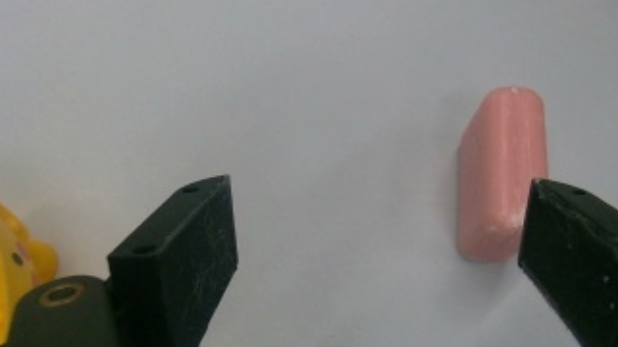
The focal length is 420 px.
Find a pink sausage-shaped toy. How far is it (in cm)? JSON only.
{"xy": [503, 151], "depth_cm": 19.1}
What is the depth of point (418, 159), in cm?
24.6
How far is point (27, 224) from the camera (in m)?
0.221
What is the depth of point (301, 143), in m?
0.247
